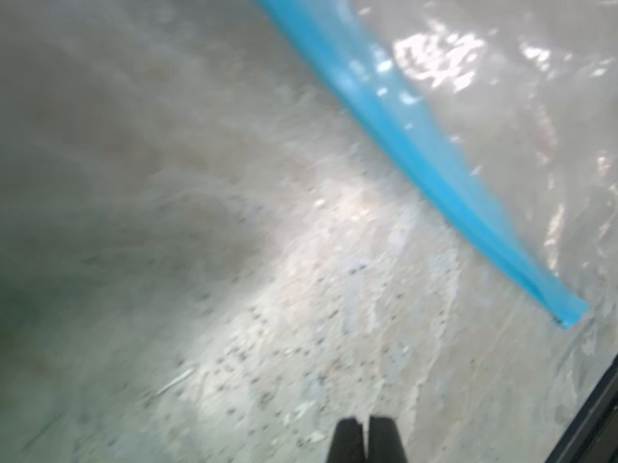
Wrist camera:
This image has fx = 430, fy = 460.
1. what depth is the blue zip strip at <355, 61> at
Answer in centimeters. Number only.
12.1
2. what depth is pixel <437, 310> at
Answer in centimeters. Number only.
15.6
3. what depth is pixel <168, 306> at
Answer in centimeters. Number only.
12.8
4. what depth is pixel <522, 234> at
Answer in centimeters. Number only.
15.9
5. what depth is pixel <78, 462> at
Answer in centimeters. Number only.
13.4
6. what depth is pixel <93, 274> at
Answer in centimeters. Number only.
12.0
